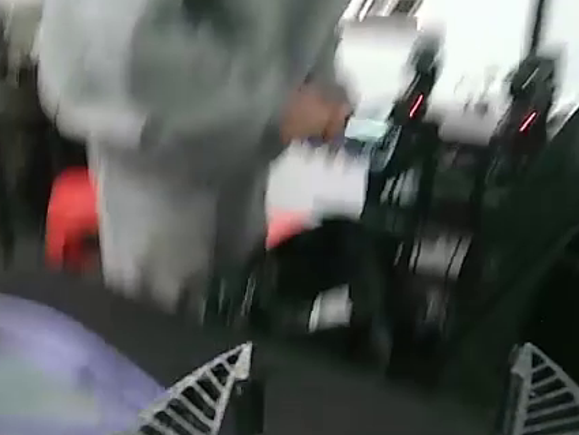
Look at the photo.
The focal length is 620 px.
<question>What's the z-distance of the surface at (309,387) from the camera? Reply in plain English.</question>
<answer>From the viewpoint of this photo, the surface at (309,387) is 49.8 cm away.</answer>
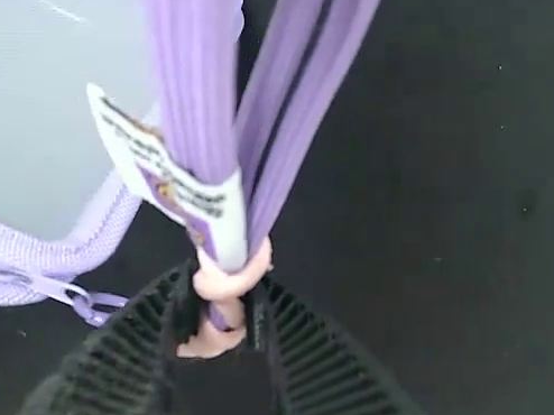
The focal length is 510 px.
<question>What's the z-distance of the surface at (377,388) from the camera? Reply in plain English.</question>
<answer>From the viewpoint of this photo, the surface at (377,388) is 9.0 cm away.</answer>
